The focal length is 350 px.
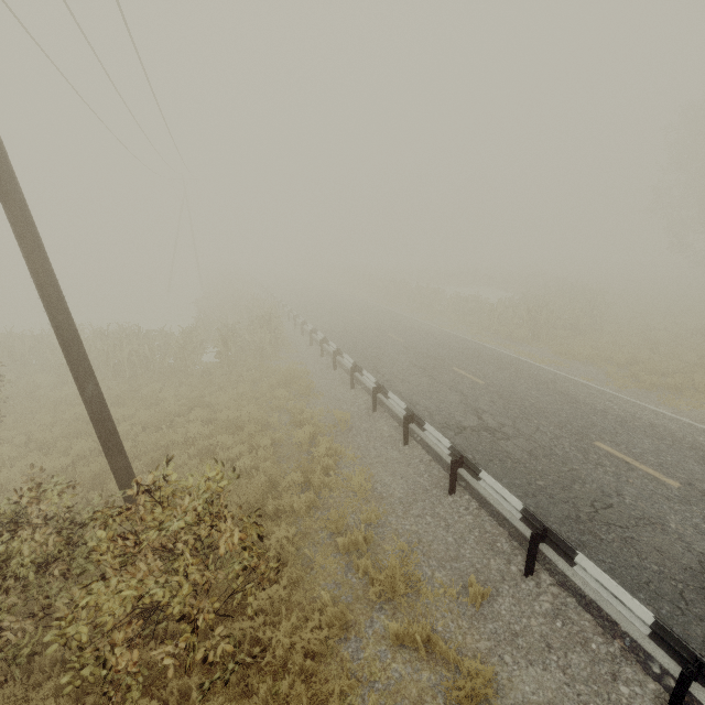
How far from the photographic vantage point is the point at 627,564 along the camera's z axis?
5.57 metres

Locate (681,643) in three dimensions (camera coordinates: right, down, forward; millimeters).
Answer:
(3649, 3234, 3912)

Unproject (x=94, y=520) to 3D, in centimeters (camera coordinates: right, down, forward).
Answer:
(-320, 208, 437)

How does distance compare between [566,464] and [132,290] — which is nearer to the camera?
[566,464]

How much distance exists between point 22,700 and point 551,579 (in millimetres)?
7019

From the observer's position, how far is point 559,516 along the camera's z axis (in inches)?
259

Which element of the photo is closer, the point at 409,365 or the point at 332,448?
the point at 332,448

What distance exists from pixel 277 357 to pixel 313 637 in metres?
12.9

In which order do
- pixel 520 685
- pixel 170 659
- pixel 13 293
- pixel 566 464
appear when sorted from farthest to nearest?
pixel 13 293
pixel 566 464
pixel 520 685
pixel 170 659

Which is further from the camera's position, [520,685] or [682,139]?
[682,139]

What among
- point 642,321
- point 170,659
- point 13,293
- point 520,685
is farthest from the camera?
point 13,293

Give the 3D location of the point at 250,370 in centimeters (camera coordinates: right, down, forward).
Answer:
(-438, 78, 1514)

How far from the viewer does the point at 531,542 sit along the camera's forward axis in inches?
213

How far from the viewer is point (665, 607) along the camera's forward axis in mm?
4934

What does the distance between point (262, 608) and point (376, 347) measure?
1244cm

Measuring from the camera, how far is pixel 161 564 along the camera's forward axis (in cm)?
420

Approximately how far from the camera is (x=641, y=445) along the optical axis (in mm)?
8594

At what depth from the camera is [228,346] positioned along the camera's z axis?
14258 millimetres

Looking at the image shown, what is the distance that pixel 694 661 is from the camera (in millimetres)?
3773

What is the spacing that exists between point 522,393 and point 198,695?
35.3ft
